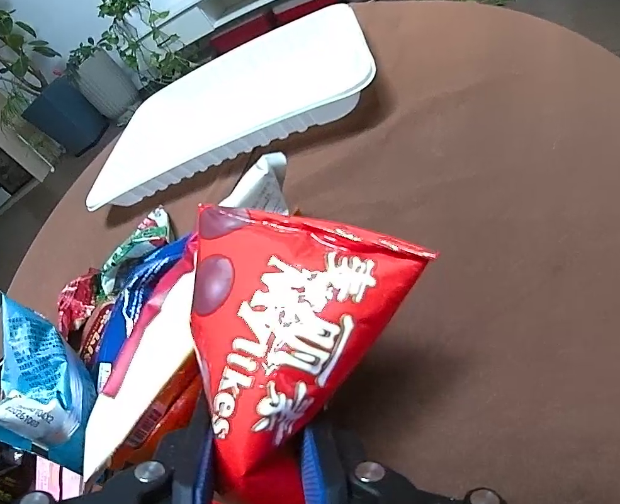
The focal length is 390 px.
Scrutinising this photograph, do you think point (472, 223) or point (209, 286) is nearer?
point (209, 286)

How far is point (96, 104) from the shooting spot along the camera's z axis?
6.129ft

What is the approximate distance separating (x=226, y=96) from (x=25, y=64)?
2.194m

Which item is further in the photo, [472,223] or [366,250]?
[472,223]

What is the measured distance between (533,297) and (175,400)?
139mm

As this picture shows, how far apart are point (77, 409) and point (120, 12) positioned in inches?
80.54

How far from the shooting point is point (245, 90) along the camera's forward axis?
13.94 inches

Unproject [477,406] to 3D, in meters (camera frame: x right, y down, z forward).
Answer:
(0.060, 0.051, 0.118)

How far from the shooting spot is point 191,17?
5.162 ft

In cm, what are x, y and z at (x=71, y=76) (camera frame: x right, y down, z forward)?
(-126.3, -103.3, 168.4)

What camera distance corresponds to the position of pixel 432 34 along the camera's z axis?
0.284 m

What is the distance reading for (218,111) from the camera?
0.350 meters

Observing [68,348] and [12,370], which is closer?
[12,370]

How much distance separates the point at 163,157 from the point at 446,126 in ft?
0.819

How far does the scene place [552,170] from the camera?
0.161 metres

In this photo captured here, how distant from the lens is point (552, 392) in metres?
0.109

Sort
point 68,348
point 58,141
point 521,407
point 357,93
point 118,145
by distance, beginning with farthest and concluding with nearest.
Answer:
point 58,141 > point 118,145 > point 357,93 > point 68,348 > point 521,407

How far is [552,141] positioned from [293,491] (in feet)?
0.659

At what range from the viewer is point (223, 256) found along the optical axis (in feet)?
0.319

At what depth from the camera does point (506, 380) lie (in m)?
0.119

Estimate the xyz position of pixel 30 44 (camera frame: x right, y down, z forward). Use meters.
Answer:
(-1.540, -1.300, 1.570)

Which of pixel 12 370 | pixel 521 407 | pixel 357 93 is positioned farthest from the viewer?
pixel 357 93

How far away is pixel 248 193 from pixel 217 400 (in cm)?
9.1
